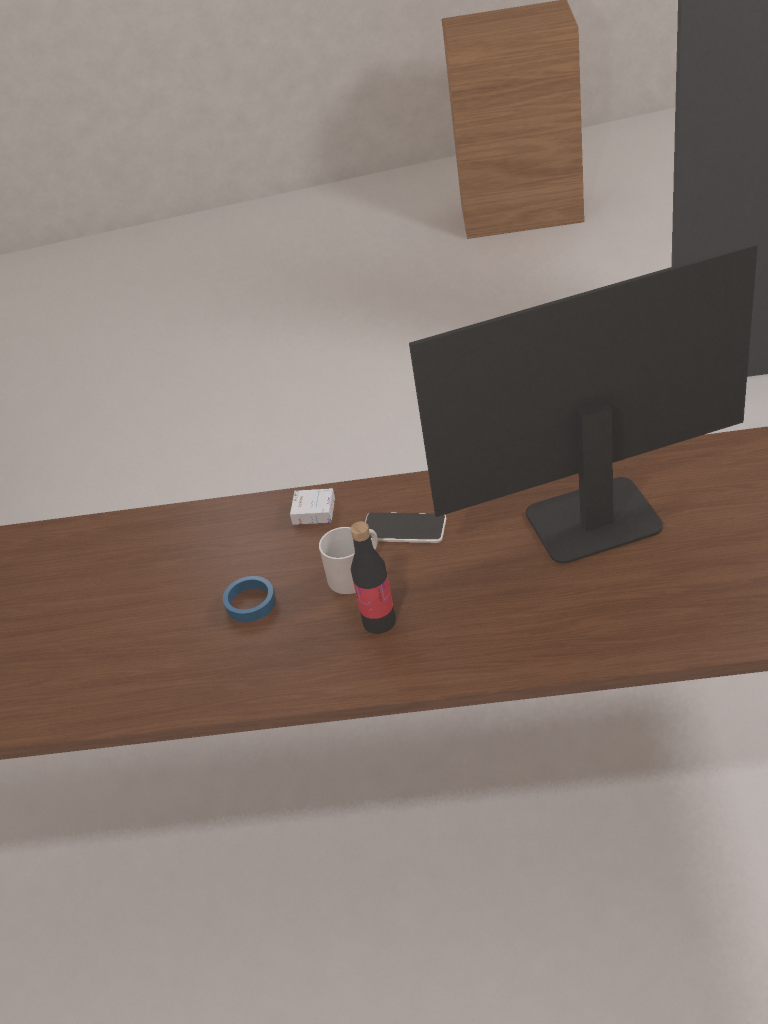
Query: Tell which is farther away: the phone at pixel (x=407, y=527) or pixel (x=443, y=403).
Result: phone at pixel (x=407, y=527)
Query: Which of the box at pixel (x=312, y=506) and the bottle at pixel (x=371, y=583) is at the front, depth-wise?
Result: bottle
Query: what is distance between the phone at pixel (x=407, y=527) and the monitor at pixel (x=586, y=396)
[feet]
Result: 1.5
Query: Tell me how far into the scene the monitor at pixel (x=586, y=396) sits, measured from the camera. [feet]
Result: 6.7
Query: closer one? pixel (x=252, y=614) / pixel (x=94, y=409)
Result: pixel (x=252, y=614)
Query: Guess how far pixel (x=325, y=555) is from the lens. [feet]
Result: 7.0
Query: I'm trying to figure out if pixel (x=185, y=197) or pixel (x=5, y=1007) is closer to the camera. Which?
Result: pixel (x=5, y=1007)
